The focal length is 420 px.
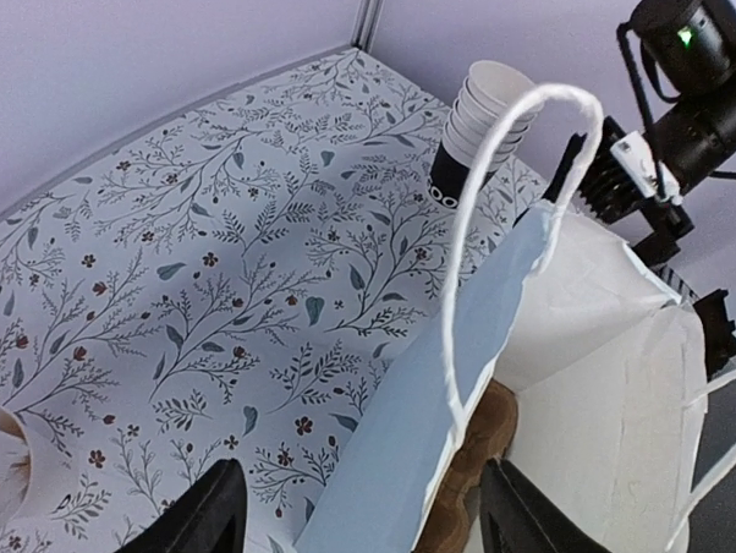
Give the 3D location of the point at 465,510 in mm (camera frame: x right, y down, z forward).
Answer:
(80, 193, 301)

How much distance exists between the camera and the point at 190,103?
549 mm

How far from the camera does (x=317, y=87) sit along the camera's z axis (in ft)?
2.051

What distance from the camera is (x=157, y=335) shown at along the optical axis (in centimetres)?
37.0

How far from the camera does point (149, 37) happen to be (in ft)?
1.378

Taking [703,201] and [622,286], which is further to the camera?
[703,201]

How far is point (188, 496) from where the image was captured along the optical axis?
2.88 inches

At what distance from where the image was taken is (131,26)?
0.387 m

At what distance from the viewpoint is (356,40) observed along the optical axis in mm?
754

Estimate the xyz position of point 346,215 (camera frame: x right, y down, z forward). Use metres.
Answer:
(-0.026, -0.073, 0.499)

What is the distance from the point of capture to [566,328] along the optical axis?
0.258 metres

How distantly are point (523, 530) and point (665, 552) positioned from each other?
0.130 m

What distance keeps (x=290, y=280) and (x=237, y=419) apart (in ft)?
0.511

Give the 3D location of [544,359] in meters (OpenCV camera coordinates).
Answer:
(0.135, 0.063, 0.296)

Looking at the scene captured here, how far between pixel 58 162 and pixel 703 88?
67.2 centimetres

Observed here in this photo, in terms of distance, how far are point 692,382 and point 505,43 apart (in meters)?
0.619

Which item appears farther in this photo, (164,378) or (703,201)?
(703,201)

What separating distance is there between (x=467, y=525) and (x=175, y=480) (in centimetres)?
25.2

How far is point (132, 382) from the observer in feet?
1.117

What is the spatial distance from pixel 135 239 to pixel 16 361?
19.0 cm

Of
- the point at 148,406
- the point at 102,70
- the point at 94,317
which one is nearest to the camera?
the point at 148,406

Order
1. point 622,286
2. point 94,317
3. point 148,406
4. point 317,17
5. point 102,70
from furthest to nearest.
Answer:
point 317,17 → point 102,70 → point 94,317 → point 148,406 → point 622,286

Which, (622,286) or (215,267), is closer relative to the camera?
(622,286)
